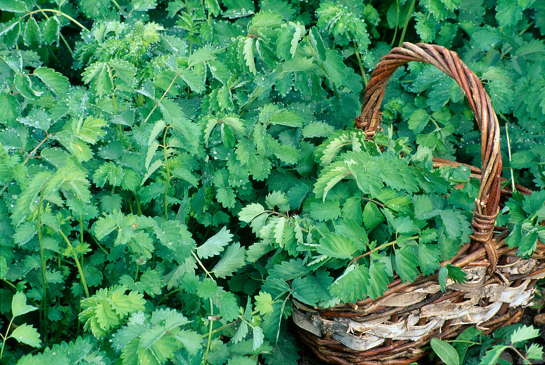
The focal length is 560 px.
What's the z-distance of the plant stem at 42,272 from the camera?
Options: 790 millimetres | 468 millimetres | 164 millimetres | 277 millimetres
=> 468 millimetres
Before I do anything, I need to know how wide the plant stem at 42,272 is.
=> 3 millimetres
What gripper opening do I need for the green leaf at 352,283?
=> 25 millimetres
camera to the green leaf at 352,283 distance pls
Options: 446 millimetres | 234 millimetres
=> 446 millimetres
